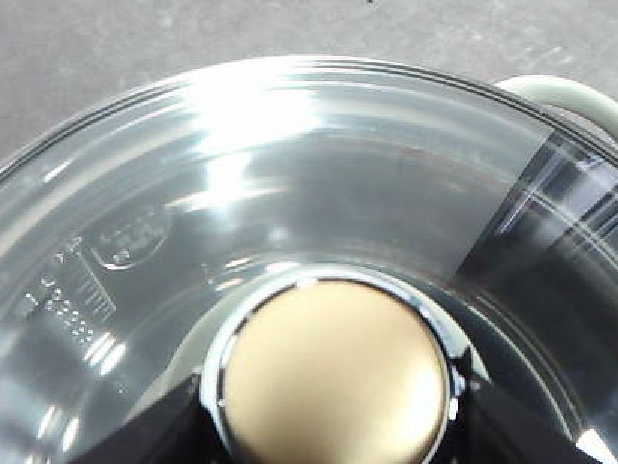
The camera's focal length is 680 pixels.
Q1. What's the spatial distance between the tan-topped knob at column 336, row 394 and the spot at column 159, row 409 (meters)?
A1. approx 0.029 meters

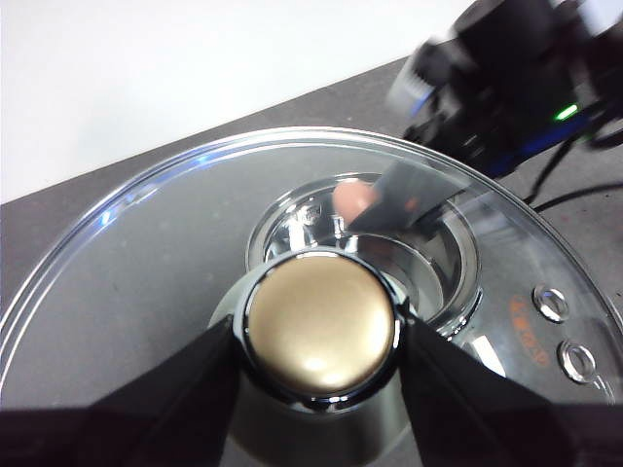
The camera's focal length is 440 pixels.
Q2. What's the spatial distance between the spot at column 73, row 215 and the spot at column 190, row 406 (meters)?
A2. approx 0.737 meters

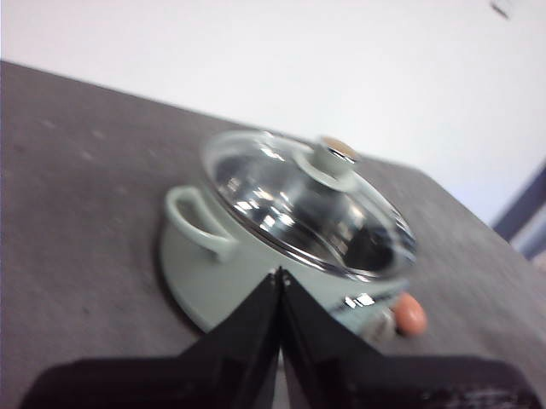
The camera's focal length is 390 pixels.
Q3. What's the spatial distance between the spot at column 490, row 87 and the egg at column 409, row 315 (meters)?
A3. approx 0.885 meters

